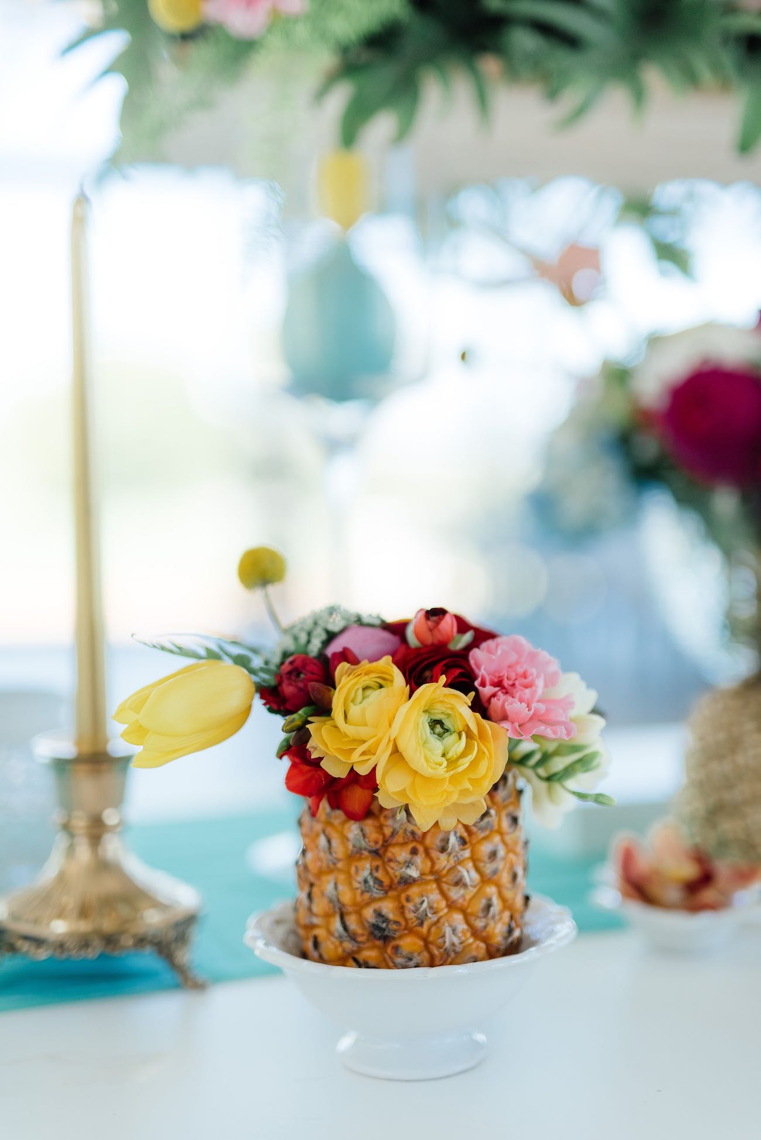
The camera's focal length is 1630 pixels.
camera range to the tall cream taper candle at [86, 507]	91.6 cm.
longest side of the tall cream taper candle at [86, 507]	31.5 cm.
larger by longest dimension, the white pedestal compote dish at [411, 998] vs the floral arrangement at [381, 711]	The floral arrangement.
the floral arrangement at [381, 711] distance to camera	73.0 cm.
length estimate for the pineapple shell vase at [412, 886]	10.6 cm.
